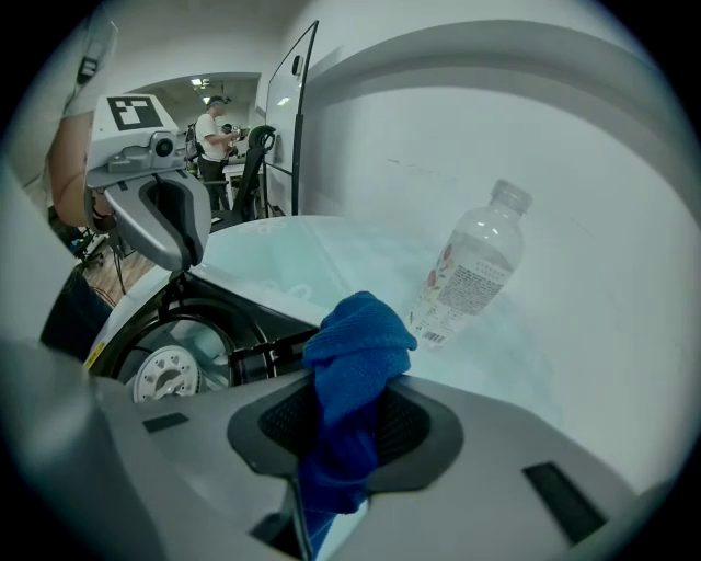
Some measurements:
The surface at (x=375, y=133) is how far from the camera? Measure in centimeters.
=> 62.9 cm
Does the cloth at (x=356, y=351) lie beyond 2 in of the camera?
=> yep
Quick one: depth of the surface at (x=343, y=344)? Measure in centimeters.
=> 8.0 cm
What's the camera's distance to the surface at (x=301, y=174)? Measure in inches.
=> 55.1 in
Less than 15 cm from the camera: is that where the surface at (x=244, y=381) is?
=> yep
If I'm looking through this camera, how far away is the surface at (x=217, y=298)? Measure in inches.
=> 5.5 in
